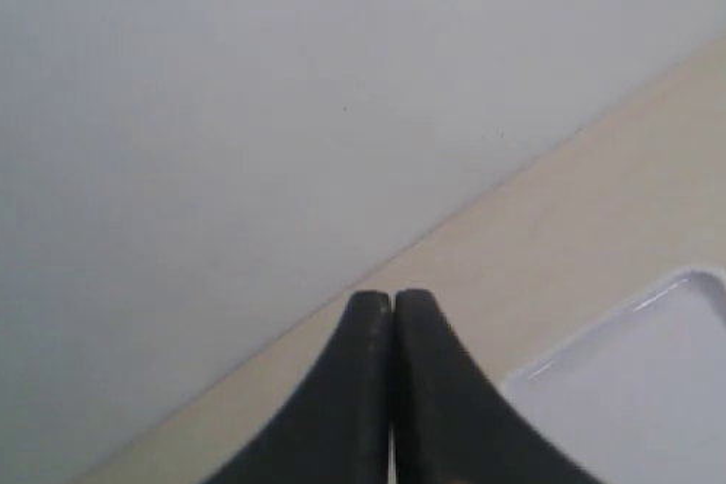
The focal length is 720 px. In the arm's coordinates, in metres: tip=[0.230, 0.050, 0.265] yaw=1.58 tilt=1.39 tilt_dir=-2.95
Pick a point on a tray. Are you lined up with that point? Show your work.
Tray: pixel (680, 406)
Spot straight below the gripper: below the picture
Gap right in the picture ≈ -0.052 m
Gap up in the picture ≈ 0.168 m
Picture right, in the arm's axes = (cos(yaw), sin(yaw)) = (cos(1.58), sin(1.58)) = (-0.009, 1.000)
Picture up, in the arm's axes = (-sin(yaw), cos(yaw)) = (-1.000, -0.009)
Move = gap right * picture right + gap up * picture up = -0.052 * (-0.009, 1.000) + 0.168 * (-1.000, -0.009) = (-0.168, -0.054) m
Goal = tip + move = (0.230, 0.050) + (-0.168, -0.054) = (0.062, -0.004) m
Distance to move = sqrt((-0.168)^2 + (-0.054)^2) = 0.176 m
Lined up (within 0.02 m)? 0.176 >= 0.02, so no
